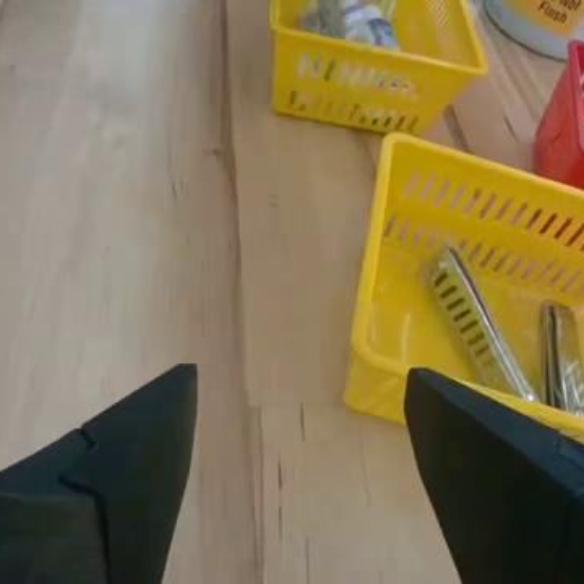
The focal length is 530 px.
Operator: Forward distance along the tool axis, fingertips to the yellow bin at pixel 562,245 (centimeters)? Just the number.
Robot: 13.4
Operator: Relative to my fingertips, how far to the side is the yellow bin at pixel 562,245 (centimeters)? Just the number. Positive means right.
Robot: +12.4
